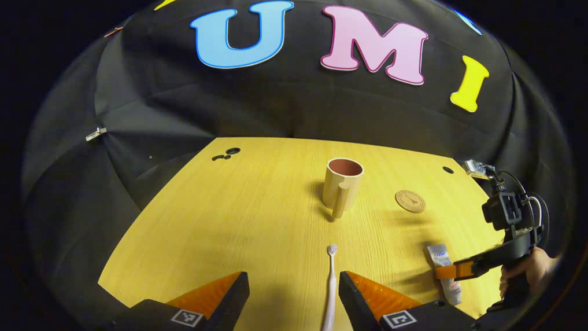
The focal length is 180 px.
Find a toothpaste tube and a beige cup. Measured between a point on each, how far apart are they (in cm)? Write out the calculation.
Toothpaste tube: pixel (439, 252), depth ≈ 27.8 cm
Beige cup: pixel (336, 198), depth ≈ 33.4 cm
Gap in the image plane ≈ 25.4 cm
Depth gap = 33.4 − 27.8 = 5.6 cm
Distance = √(gap in the image plane² + depth gap²) = √(25.4² + 5.6²) = 26.0 cm
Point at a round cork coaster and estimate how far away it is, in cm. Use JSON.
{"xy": [408, 198], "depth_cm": 42.5}
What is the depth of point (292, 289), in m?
0.249
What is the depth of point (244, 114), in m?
0.591
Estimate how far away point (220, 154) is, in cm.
58.7
